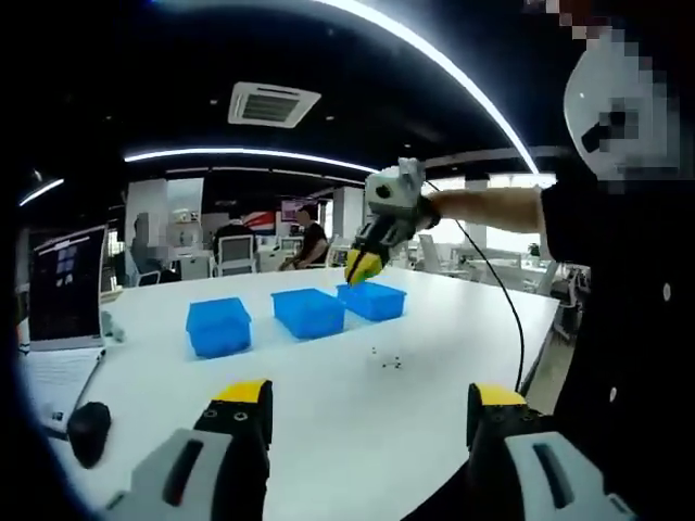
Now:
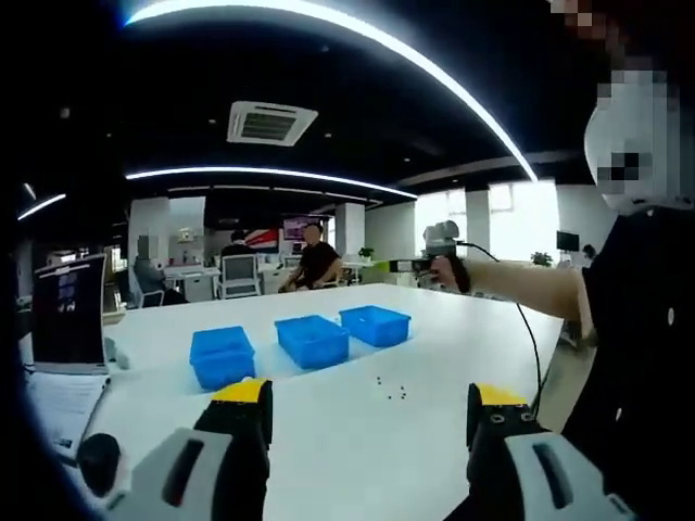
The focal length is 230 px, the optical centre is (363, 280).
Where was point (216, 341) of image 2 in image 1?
[213, 311]
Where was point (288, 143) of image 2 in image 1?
[289, 125]
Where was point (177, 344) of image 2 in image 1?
[174, 317]
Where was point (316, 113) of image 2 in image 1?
[319, 95]
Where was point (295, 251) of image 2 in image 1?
[293, 233]
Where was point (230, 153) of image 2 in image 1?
[230, 135]
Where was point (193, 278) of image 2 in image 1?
[190, 259]
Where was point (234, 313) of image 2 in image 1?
[230, 287]
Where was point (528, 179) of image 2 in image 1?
[528, 171]
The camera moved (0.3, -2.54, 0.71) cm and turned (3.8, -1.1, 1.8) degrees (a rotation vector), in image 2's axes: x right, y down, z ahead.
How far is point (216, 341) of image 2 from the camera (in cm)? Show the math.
In image 1: (213, 311)
Lens distortion: too large to triangulate
Depth by eye ≈ 41.9 cm
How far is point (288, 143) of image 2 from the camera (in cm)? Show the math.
In image 1: (289, 125)
Lens distortion: too large to triangulate
Depth by eye ≈ 246.8 cm
